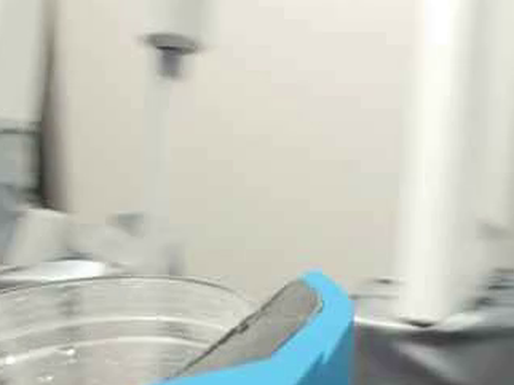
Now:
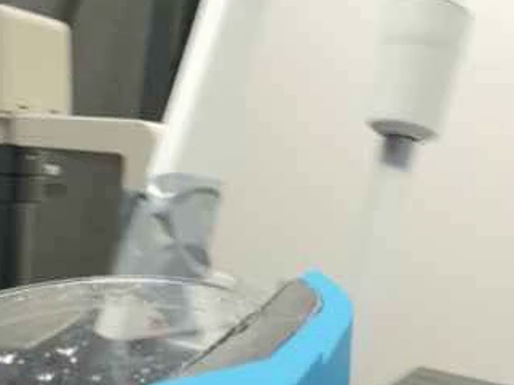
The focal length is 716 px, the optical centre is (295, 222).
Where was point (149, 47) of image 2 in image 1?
out of view
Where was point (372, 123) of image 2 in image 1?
[147, 38]
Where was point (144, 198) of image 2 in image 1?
out of view
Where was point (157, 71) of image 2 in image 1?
out of view
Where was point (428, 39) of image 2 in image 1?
out of view
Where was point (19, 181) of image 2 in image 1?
out of view
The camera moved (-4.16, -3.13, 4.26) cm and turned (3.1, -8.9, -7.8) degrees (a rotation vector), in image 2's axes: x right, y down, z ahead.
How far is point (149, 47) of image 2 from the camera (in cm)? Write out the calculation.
Same point in image 1: out of view, so can't triangulate
Depth by eye ≈ 141.1 cm
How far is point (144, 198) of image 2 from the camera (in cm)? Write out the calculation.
Same point in image 1: out of view, so can't triangulate
Depth by eye ≈ 39.1 cm
